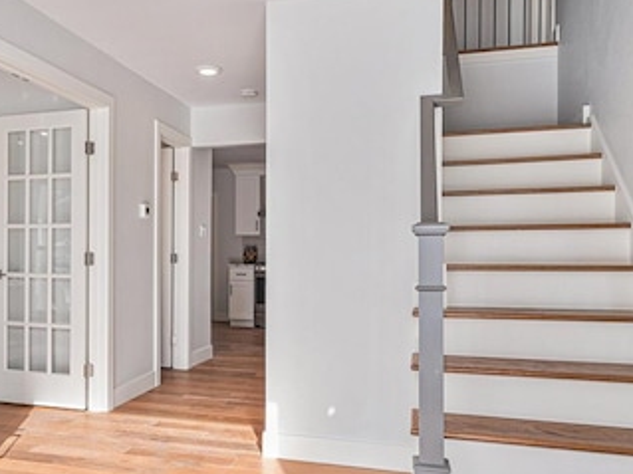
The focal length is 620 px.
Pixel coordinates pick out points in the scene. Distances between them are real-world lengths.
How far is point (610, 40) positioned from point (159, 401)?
3.51m

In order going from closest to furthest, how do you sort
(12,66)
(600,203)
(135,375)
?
1. (12,66)
2. (600,203)
3. (135,375)

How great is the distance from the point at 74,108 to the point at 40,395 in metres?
1.97

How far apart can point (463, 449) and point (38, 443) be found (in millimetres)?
2242

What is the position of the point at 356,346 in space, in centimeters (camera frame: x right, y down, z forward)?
(18, 55, 315)

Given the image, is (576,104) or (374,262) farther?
(576,104)

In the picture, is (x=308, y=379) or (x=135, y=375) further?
(x=135, y=375)

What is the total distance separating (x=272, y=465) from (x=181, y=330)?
2723mm

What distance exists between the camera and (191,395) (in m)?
4.46

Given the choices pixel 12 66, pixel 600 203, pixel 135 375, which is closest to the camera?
pixel 12 66

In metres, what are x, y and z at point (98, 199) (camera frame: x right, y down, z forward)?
(-1.43, -0.25, 3.93)

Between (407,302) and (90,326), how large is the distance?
2089 millimetres

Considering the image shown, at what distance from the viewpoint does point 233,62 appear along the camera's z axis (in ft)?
13.9

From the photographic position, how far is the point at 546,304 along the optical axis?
10.3 feet

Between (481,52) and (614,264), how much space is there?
233 cm

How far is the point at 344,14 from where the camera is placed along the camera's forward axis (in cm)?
324

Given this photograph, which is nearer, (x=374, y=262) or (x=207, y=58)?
(x=374, y=262)

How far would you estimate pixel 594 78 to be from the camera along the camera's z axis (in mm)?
4007

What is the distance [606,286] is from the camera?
3129mm

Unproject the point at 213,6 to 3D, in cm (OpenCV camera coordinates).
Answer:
(-55, -119, 327)

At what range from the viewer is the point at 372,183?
318cm

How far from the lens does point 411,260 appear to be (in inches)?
123

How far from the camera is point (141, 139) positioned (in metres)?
4.53
